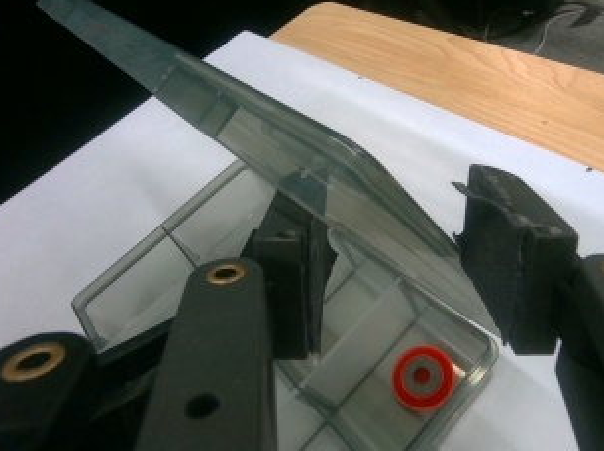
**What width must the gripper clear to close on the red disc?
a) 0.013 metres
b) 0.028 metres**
b

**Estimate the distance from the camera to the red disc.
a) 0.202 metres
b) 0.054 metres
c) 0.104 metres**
a

